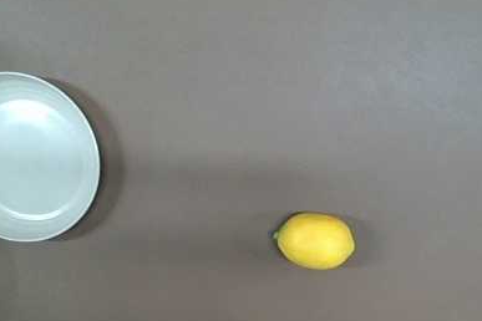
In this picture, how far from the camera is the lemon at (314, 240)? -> ~52.9 cm
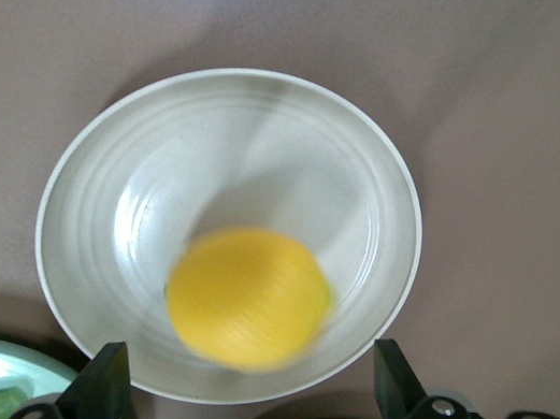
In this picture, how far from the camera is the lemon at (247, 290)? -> ~19.7 cm
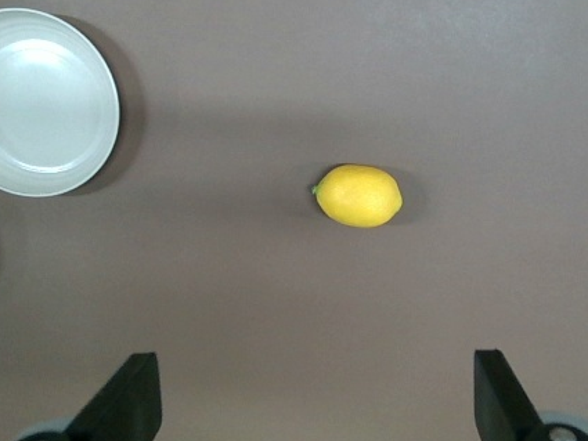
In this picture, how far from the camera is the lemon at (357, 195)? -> ~52.9 cm
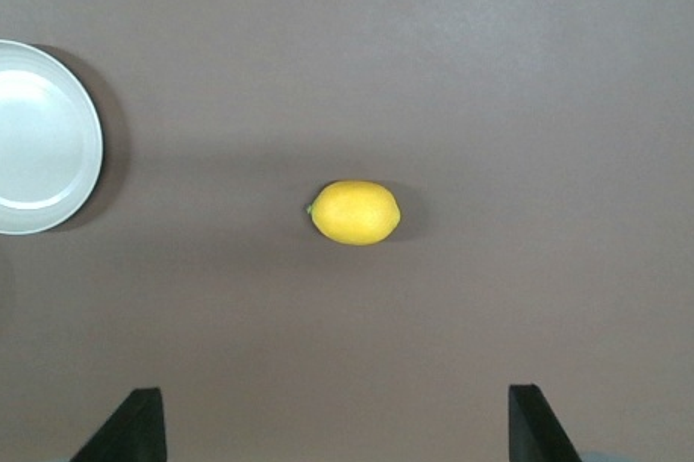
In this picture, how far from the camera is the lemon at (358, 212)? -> ~55.7 cm
